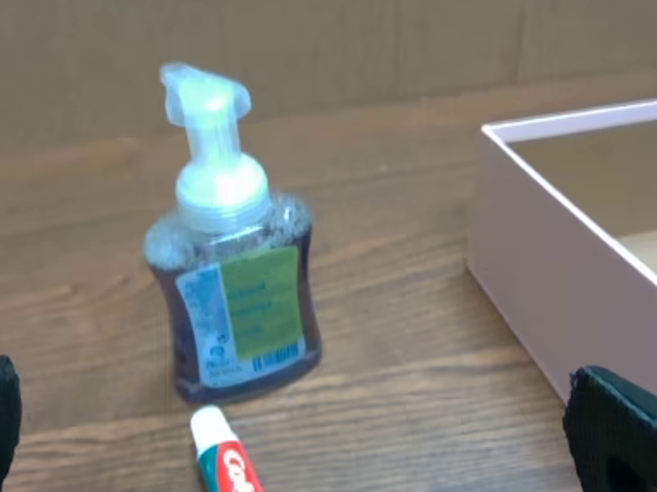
Q: Can you tell me whether the soap pump bottle or the toothpaste cap at [210, 425] is closer to the gripper's fingertips?
A: the soap pump bottle
Q: which way from the toothpaste tube are the jaws in the image, right or left?
A: right
Q: If the robot picked up the soap pump bottle, which way would it have to carry it in the image to reach the toothpaste tube, down or up?
A: down
